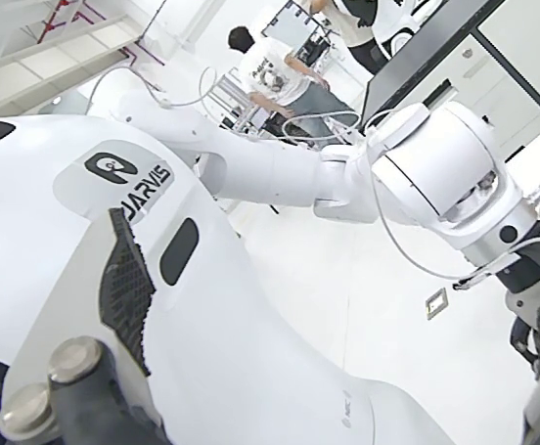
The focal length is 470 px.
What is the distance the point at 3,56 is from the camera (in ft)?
18.298

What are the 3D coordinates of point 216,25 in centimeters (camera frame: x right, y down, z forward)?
(-71.3, -235.6, 580.9)

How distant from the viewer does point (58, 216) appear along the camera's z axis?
324mm

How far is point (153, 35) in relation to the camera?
604.9cm

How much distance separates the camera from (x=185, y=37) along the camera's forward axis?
5.978 metres

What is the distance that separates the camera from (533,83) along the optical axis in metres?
1.000

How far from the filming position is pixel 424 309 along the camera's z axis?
205.0 centimetres

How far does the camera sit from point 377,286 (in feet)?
8.396

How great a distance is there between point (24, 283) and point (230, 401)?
0.161m

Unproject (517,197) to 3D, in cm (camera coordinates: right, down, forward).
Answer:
(20.0, -1.8, 36.2)

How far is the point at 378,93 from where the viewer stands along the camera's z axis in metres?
1.227

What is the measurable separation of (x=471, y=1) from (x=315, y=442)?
1019 millimetres

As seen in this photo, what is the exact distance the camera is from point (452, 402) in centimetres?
156.5

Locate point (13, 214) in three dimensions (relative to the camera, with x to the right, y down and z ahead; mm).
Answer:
(-155, -5, 320)

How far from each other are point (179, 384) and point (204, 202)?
154 mm

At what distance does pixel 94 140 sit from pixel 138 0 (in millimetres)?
6433

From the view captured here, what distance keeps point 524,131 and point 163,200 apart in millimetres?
999

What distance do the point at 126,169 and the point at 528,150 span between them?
28.86 inches
